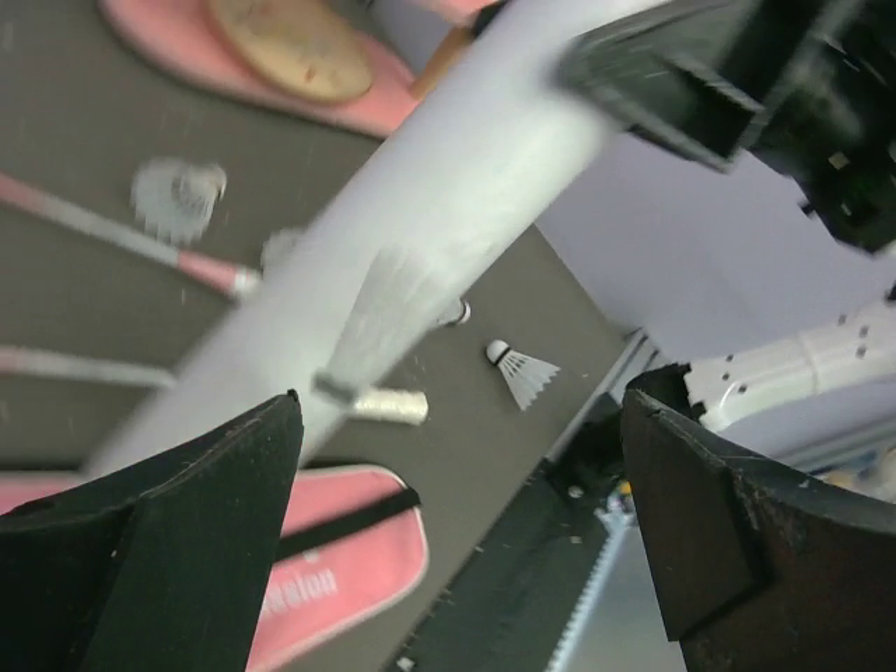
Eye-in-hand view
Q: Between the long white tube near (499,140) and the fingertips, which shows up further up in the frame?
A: The long white tube near (499,140) is further up in the frame.
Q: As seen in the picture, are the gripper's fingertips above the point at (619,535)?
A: Yes.
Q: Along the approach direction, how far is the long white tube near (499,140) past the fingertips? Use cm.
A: 9.7 cm ahead.
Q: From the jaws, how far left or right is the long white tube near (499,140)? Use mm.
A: Looks like 14 mm to the right.
